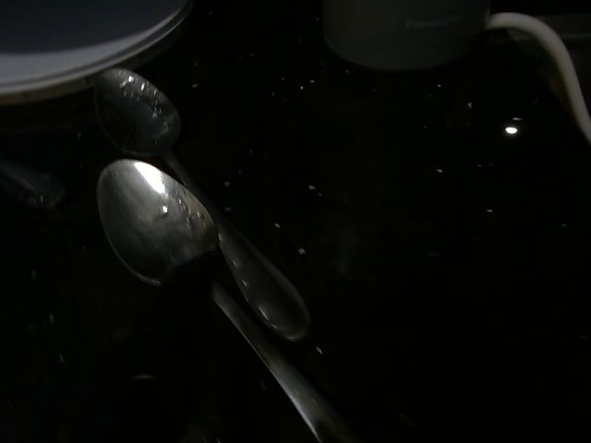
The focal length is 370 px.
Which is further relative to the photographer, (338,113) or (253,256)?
(338,113)

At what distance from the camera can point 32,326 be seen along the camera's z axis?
15.4 centimetres

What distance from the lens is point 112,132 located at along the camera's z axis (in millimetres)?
203

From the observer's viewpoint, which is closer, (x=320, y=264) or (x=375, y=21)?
(x=320, y=264)

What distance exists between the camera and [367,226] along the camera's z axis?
0.553ft

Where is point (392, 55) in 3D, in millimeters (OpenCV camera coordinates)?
(60, -106, 231)

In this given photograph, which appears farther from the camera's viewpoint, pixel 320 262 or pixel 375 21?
pixel 375 21

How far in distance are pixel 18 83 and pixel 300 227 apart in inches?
8.38

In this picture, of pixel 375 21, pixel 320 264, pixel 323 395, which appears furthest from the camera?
pixel 375 21

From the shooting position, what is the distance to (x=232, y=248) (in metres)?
0.17

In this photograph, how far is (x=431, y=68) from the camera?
0.784 ft

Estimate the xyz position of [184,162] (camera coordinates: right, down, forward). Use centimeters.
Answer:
(-6.3, -3.4, 20.5)

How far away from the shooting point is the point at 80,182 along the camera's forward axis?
20.2cm

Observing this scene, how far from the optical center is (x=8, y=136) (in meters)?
0.23

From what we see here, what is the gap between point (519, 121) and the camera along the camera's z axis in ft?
0.68

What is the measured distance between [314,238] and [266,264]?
25mm

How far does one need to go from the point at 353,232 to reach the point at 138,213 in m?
0.09

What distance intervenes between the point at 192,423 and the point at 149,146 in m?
0.14

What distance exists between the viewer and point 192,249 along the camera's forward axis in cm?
11.7

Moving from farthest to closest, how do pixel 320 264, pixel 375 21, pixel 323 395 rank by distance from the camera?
pixel 375 21 → pixel 320 264 → pixel 323 395

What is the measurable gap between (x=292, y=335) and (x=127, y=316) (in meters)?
0.07

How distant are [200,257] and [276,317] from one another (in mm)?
45

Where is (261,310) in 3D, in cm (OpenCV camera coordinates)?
(-1.4, 3.5, 14.8)
